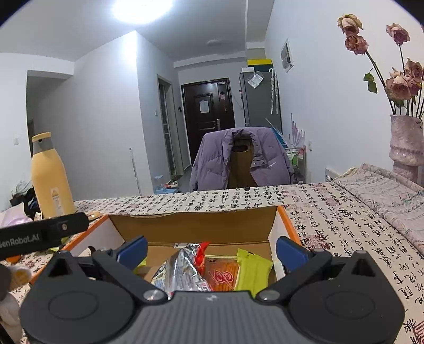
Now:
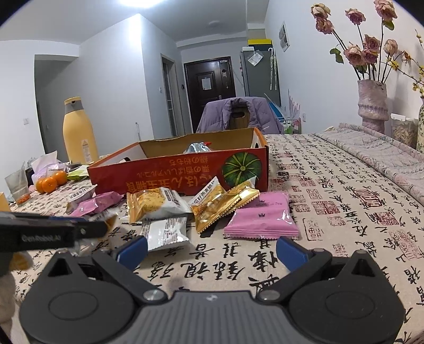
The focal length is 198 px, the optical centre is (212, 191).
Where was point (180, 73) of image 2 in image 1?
[178, 96]
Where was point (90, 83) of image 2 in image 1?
[83, 104]
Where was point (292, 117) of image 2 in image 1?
[296, 144]
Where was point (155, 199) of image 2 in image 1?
out of view
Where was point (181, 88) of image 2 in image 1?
[178, 111]
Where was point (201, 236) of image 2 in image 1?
out of view
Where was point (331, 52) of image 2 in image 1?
[365, 79]
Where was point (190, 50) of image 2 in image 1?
[188, 71]
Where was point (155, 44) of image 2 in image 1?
[151, 64]
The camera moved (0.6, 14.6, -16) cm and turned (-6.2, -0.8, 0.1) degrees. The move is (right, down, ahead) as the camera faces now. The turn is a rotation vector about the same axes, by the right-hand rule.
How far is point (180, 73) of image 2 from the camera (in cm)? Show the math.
Match in image 1: (178, 96)
Lens distortion: too large to triangulate
Estimated depth ~ 408.5 cm
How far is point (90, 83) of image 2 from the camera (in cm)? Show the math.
Match in image 1: (83, 104)
Lens distortion: too large to triangulate
Estimated depth ~ 250.6 cm
